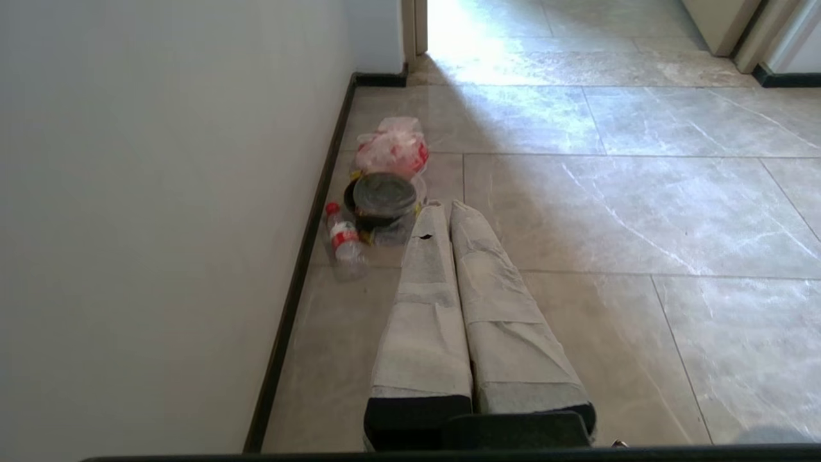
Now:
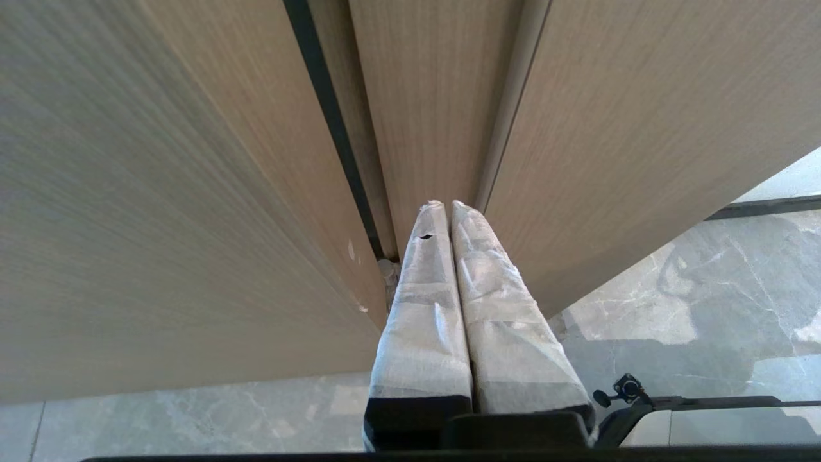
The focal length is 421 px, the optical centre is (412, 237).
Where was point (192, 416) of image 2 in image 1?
out of view
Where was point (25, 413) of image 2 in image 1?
out of view
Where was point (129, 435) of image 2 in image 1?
out of view
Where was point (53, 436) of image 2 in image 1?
out of view
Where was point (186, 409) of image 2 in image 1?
out of view
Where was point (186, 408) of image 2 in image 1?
out of view
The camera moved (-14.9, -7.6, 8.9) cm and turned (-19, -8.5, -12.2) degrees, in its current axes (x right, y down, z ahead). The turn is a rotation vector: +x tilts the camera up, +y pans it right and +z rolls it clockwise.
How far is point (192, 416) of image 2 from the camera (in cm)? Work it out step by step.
Match in image 1: out of view, so can't triangulate
Depth by eye: about 69.1 cm
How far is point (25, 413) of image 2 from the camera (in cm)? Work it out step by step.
Match in image 1: out of view, so can't triangulate
Depth by eye: about 71.6 cm
